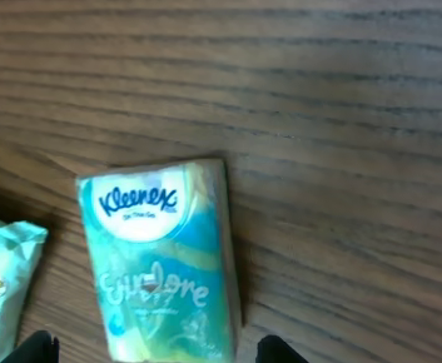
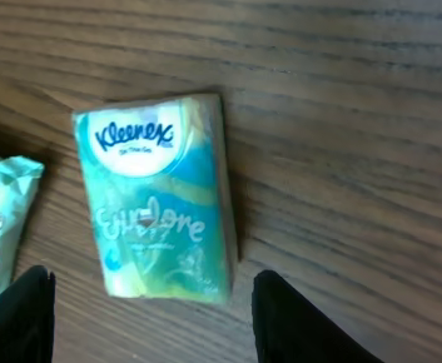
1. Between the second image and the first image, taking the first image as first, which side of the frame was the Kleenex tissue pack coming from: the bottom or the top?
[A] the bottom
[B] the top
A
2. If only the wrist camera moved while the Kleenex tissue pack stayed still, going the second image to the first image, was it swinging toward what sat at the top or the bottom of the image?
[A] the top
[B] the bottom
A
